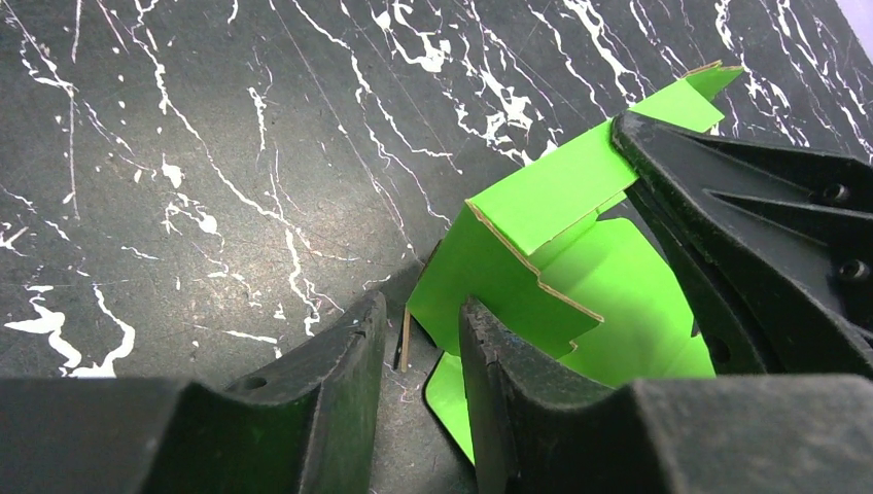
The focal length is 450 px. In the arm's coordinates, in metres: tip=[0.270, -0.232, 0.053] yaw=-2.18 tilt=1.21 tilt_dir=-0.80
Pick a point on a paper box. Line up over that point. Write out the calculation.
Paper box: at (565, 272)
Where the gripper would land: (381, 319)
Error right in the picture ≈ 0.092 m
Error up in the picture ≈ 0.027 m
Picture right, in the arm's axes = (cos(yaw), sin(yaw)) = (cos(-2.18), sin(-2.18)) = (-0.572, -0.820)
Picture up, in the arm's axes = (-sin(yaw), cos(yaw)) = (0.820, -0.572)
Move = error right × picture right + error up × picture up = 0.092 × (-0.572, -0.820) + 0.027 × (0.820, -0.572) = (-0.030, -0.091) m
Goal = tip + move = (0.270, -0.232) + (-0.030, -0.091) = (0.240, -0.323) m
Length of the move = √((-0.030)² + (-0.091)²) = 0.096 m
Already lined up (within 0.02 m)? 0.096 ≥ 0.02, so no
